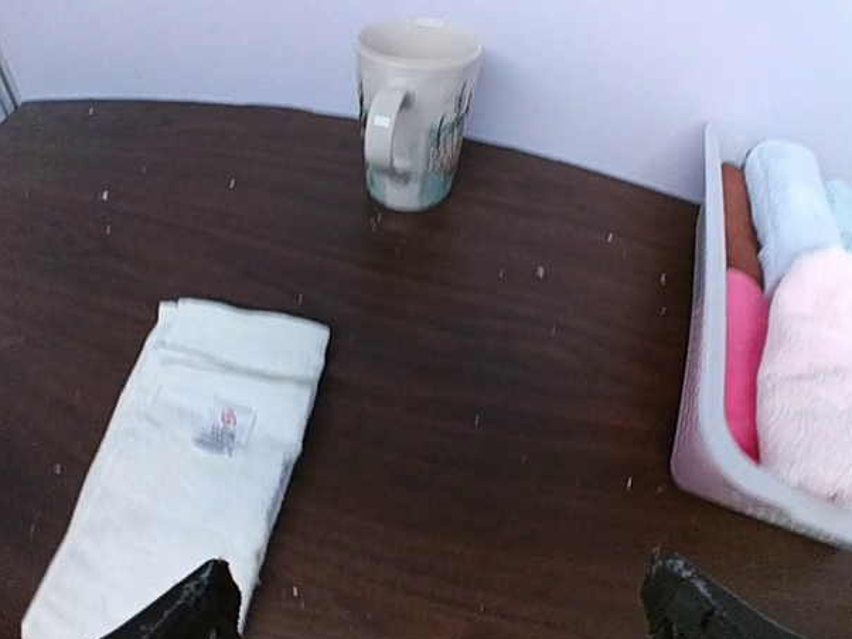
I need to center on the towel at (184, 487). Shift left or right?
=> left
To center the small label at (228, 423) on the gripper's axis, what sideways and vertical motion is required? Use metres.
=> 0.122 metres left and 0.063 metres down
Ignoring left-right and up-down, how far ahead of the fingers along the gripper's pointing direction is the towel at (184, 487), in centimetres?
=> approx. 11.9 centimetres
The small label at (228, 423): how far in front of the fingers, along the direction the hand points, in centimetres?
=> approx. 15.3 centimetres
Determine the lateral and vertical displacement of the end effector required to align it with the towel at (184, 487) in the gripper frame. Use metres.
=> 0.143 metres left and 0.085 metres down
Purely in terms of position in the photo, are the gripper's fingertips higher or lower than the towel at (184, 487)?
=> lower
